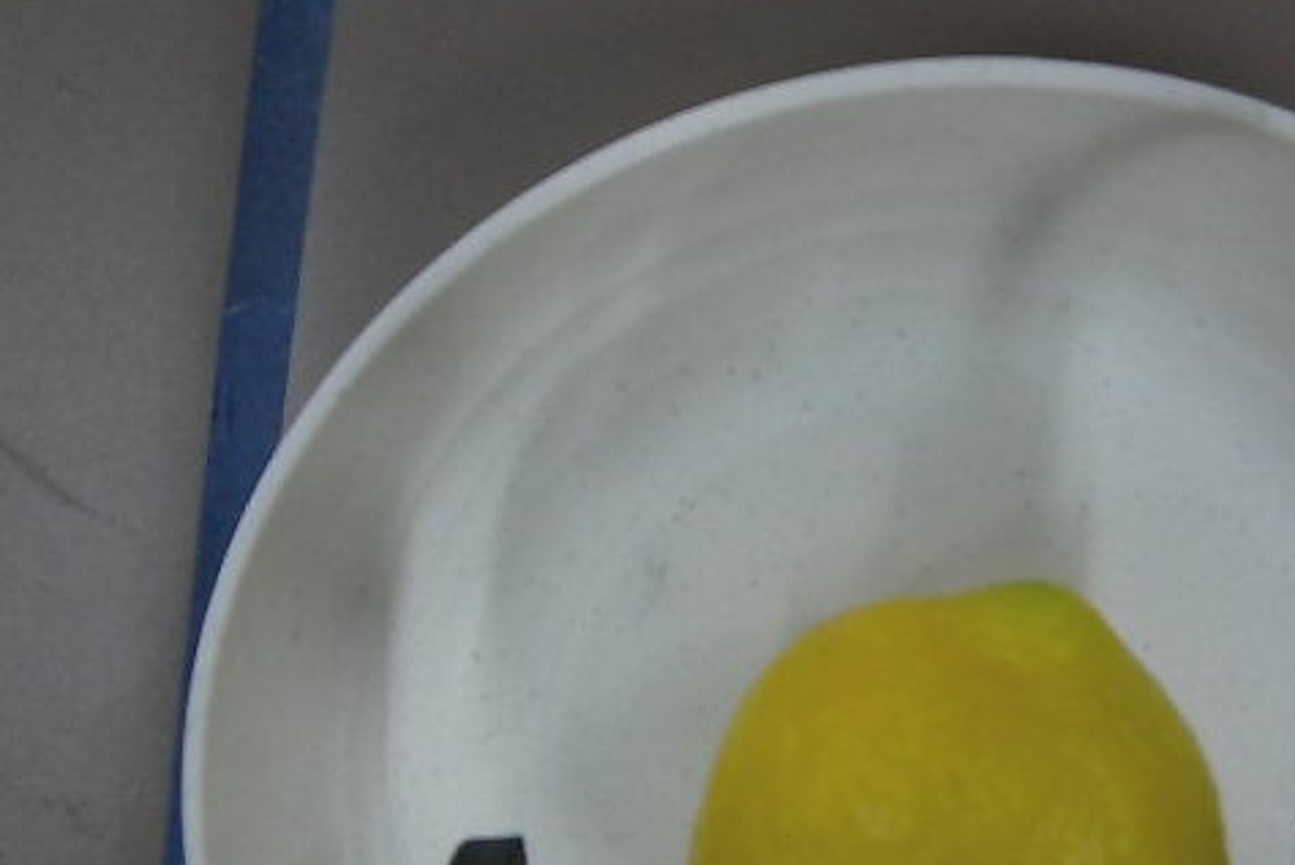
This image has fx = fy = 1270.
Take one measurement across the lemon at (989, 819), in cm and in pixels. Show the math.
Actual size: about 6.1 cm
Endpoints: (699, 819), (1220, 819)
Apparent size = 1220 - 699 = 521 px
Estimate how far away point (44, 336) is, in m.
0.180
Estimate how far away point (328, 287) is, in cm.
17.6
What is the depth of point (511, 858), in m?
0.140
